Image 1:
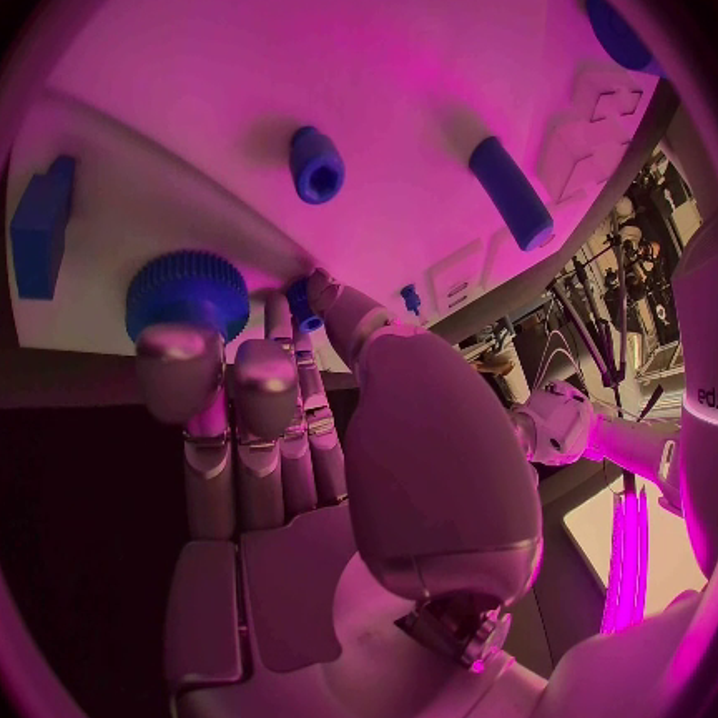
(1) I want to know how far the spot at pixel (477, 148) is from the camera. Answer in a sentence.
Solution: The spot at pixel (477, 148) appears at a camera distance of 0.068 meters.
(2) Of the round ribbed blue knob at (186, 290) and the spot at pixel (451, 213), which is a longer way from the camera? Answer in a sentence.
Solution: Of the round ribbed blue knob at (186, 290) and the spot at pixel (451, 213), the one farther from the camera is the spot at pixel (451, 213).
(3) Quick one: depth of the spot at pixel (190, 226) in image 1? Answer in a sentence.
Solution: The camera sees the spot at pixel (190, 226) in image 1 at a depth of 0.062 meters.
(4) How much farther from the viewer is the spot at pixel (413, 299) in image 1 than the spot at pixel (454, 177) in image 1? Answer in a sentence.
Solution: Relative to the camera, the spot at pixel (413, 299) in image 1 is deeper than the spot at pixel (454, 177) in image 1 by 0.098 meters.
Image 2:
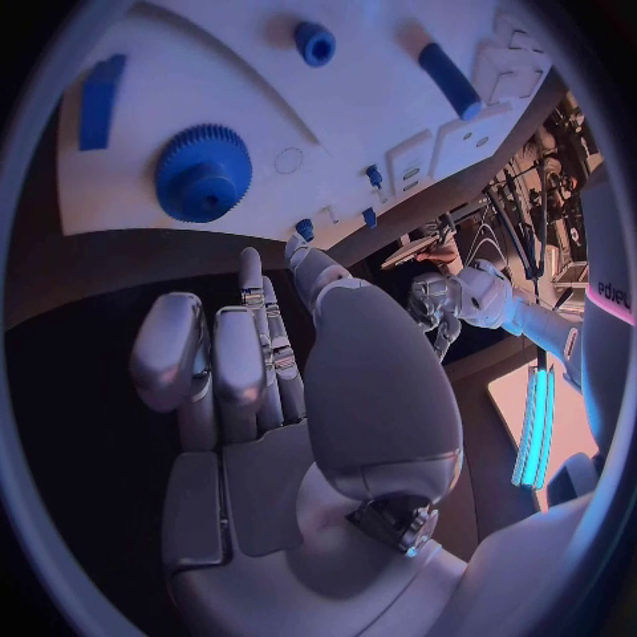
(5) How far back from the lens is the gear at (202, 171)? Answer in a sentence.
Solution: In camera coordinates, the gear at (202, 171) has a depth of 0.070 meters.
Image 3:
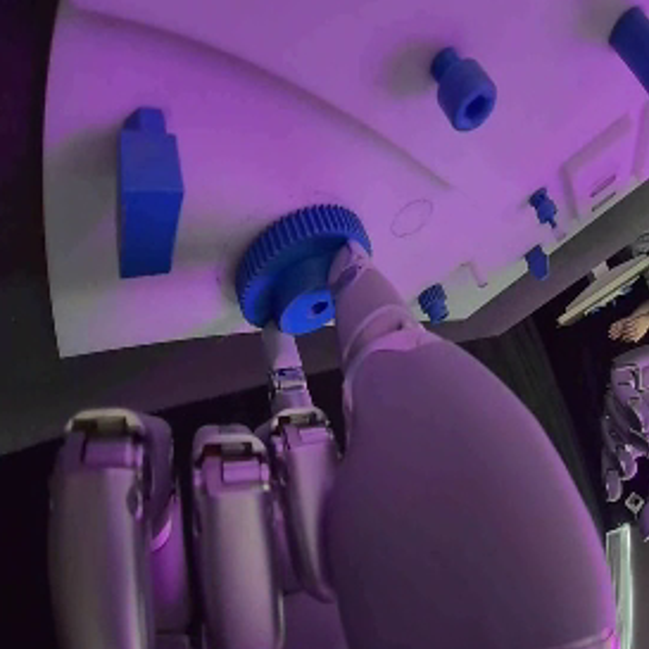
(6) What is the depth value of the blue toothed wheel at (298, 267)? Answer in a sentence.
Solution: The z-distance from the camera to the blue toothed wheel at (298, 267) is 0.125 meters.
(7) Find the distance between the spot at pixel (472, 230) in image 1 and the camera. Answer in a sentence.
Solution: The spot at pixel (472, 230) in image 1 is at a depth of 0.138 meters.
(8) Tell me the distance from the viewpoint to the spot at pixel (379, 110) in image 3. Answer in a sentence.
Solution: The spot at pixel (379, 110) in image 3 lies at roughly 0.080 meters from the camera.
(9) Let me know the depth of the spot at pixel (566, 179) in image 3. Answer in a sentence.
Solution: From the lens, the spot at pixel (566, 179) in image 3 is about 0.164 meters away.
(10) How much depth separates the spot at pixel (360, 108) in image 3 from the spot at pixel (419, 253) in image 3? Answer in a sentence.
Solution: The offset in depth of the spot at pixel (419, 253) in image 3 relative to the spot at pixel (360, 108) in image 3 is 0.105 meters.
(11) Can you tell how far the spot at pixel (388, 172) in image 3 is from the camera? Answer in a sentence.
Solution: The camera sees the spot at pixel (388, 172) in image 3 at a depth of 0.117 meters.
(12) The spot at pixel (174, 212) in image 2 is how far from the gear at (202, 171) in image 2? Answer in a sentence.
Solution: The estimated distance from the spot at pixel (174, 212) in image 2 to the gear at (202, 171) in image 2 is 0.032 meters.
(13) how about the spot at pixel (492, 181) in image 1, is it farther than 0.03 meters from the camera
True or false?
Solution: True.
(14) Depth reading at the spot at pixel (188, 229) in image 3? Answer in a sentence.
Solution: Measured from the camera, the spot at pixel (188, 229) in image 3 is 0.099 meters away.
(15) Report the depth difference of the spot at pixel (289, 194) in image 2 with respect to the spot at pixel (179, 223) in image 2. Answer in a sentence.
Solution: The spot at pixel (289, 194) in image 2 is more remote from the camera than the spot at pixel (179, 223) in image 2 by 0.042 meters.
